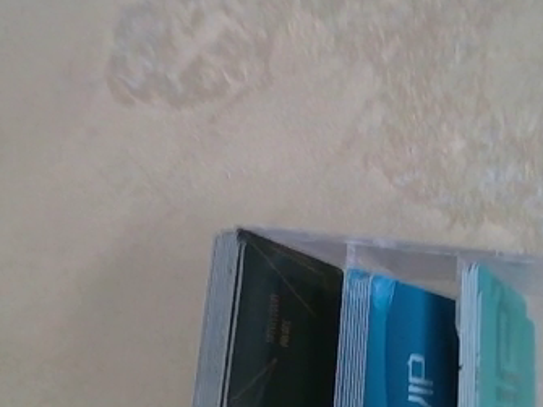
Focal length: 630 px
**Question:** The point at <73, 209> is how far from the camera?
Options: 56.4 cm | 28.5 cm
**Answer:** 28.5 cm

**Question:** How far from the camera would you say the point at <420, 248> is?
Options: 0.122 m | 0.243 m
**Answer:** 0.243 m

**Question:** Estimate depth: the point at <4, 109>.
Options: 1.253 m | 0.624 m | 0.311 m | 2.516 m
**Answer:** 0.311 m

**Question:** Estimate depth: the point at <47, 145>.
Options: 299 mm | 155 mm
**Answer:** 299 mm

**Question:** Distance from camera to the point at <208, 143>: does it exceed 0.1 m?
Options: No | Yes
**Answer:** Yes

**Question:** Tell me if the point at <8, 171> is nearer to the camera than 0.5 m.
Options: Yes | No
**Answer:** Yes

